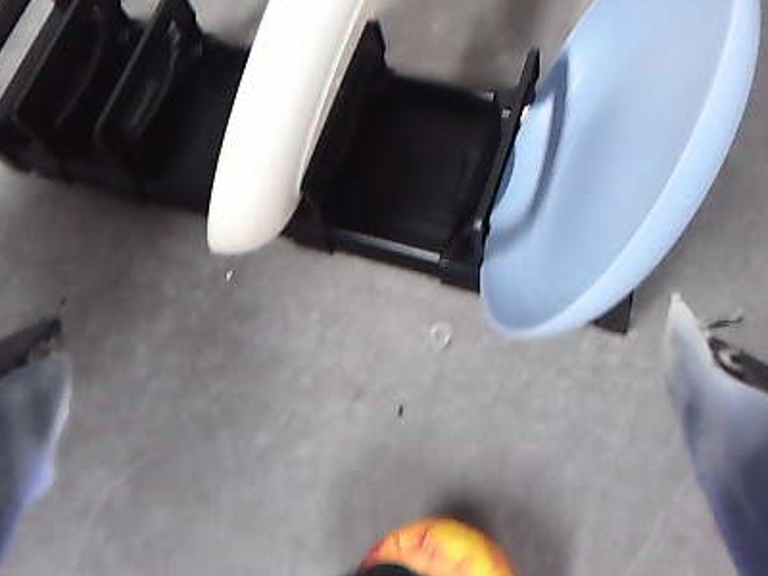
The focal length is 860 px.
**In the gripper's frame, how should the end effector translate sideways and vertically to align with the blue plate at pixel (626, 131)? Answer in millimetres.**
right by 119 and down by 56

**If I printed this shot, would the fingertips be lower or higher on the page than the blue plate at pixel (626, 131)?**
lower

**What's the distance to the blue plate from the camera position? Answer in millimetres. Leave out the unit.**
409

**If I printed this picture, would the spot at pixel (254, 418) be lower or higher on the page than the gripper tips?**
lower

